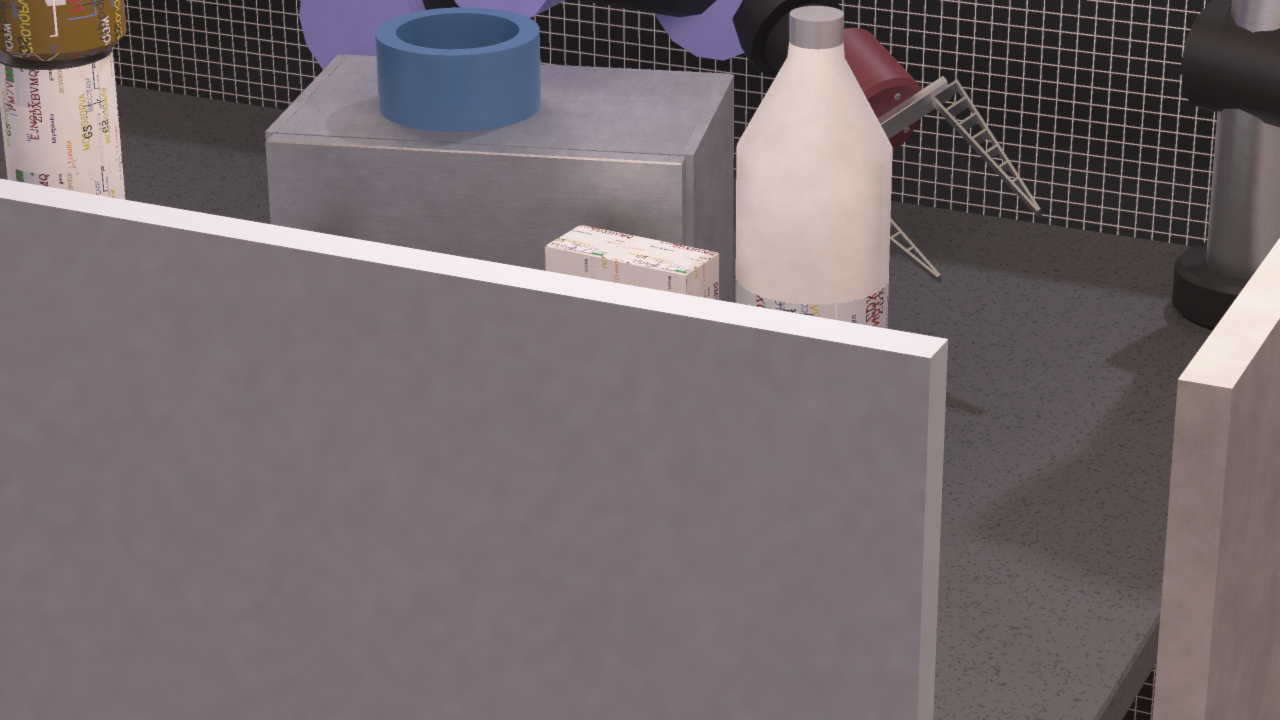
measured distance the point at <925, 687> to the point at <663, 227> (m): 0.58
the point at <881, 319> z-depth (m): 1.61
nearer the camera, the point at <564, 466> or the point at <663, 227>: point at <564, 466>
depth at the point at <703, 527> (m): 1.14
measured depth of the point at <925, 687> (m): 1.14
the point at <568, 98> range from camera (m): 1.76
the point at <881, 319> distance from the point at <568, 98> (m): 0.27
